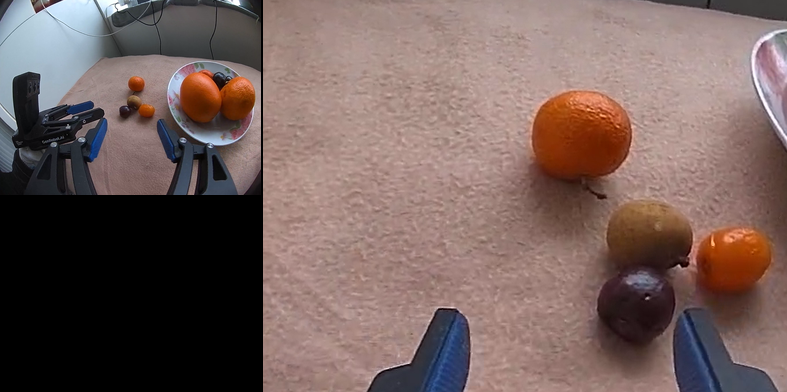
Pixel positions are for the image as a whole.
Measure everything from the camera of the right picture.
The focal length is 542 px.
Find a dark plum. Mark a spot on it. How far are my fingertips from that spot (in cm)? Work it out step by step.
Where the fingertips would meet: at (570, 322), depth ≈ 13.1 cm
Dark plum: at (636, 304), depth ≈ 16.3 cm
Ahead = object depth − fingertip depth = 16.3 − 13.1 = 3.2 cm
Right of the fingertips ≈ 2.0 cm
Down from the fingertips ≈ 0.3 cm
Distance = √(ahead² + right² + down²) = √(3.2² + 2.0² + 0.3²) = 3.8 cm
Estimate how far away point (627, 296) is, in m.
0.16
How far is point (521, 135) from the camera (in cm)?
22.2
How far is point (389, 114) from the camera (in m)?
0.21
